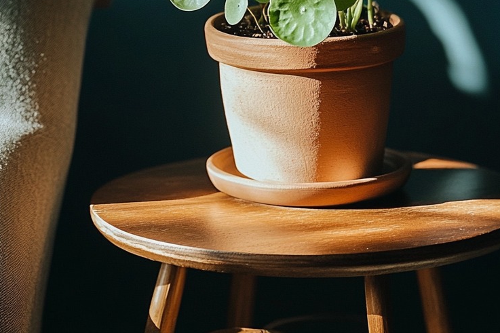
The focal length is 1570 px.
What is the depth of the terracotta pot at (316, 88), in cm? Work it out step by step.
Endpoints: (205, 43), (404, 43)
True span ≈ 14.9 cm
Span in pixels = 404 - 205 = 199 px
Distance = focal length · true span / span in pixels = 1570 · 14.9 / 199 = 117.6 cm
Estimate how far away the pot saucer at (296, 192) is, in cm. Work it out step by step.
Endpoints: (207, 174), (408, 175)
True span ≈ 15.1 cm
Span in pixels = √((408 - 207)² + (175 - 174)²) = 201 px
Distance = focal length · true span / span in pixels = 1570 · 15.1 / 201 = 117.9 cm
